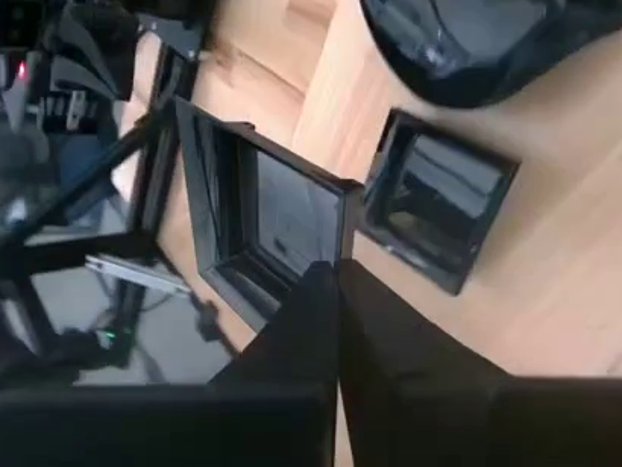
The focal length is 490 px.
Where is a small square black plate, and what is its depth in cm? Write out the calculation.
Position in the image: (437, 185)
Opposite edges: (402, 258), (456, 138)
Size in pixels = sqrt((456 - 402)^2 + (258 - 138)^2) = 132 px
True size ≈ 6.0 cm
Distance = focal length * true size / size in pixels = 490 * 6.0 / 132 = 22.3 cm
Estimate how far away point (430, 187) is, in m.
0.216
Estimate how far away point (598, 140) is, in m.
0.178
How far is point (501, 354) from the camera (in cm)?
21.1
